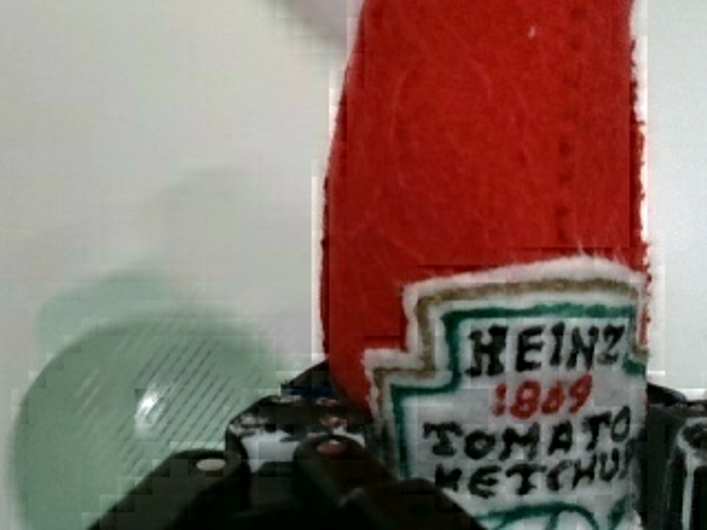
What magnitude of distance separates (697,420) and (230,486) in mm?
85

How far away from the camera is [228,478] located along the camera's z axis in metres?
0.100

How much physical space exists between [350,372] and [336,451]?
1.9 cm

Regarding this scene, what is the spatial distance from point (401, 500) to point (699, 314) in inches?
16.32

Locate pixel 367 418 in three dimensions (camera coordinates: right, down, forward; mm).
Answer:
(3, 27, 121)

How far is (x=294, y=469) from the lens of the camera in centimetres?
10.8

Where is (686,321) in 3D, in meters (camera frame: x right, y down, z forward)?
(0.211, 0.036, 0.442)

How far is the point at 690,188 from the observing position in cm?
45.1

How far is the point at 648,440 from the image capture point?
13.2cm

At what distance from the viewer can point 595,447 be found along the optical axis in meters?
0.124

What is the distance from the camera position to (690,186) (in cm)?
45.2

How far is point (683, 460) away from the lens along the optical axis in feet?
0.392

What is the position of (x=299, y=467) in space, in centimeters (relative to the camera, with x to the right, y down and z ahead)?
(-0.8, 3.2, 10.7)

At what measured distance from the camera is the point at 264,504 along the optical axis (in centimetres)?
10.3

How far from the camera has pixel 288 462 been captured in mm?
112

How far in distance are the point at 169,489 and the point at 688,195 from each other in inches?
17.19
